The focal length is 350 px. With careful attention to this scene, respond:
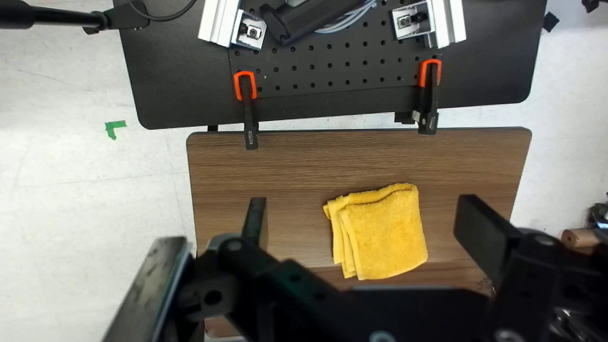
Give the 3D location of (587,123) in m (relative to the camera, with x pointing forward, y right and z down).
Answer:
(1.374, 1.117, -0.190)

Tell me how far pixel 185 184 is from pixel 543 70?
1409 mm

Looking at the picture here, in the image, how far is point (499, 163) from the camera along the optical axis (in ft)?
2.207

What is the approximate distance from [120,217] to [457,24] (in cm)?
134.7

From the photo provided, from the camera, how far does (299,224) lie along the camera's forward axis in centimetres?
67.4

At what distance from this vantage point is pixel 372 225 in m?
0.661

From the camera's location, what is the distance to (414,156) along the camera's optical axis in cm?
64.8

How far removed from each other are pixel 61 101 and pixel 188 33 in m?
0.986

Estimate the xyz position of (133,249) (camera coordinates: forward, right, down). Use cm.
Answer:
(143.5, -70.1, 32.0)

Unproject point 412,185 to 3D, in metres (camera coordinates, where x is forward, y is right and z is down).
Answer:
(0.662, 0.207, 0.025)

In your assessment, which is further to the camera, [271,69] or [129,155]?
[129,155]

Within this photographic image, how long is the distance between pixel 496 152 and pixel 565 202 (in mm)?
1130

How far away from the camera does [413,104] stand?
0.545 m

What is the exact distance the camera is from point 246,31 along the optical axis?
469 mm

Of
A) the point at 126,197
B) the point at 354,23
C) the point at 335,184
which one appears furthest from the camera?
the point at 126,197

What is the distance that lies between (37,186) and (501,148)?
59.09 inches

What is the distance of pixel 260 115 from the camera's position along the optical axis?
523 mm

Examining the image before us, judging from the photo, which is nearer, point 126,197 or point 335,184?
point 335,184

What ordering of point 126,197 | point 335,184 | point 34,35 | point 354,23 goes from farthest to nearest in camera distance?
1. point 126,197
2. point 34,35
3. point 335,184
4. point 354,23

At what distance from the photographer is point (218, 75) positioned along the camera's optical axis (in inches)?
19.61

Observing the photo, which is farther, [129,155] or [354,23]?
[129,155]

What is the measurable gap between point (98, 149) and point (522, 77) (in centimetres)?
130.5

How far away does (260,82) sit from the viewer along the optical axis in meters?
0.496
